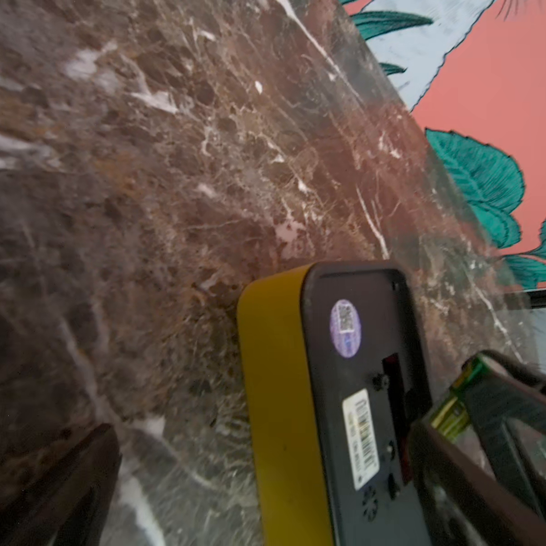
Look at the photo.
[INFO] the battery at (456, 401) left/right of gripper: Right
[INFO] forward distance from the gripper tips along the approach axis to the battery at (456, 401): 2.7 cm
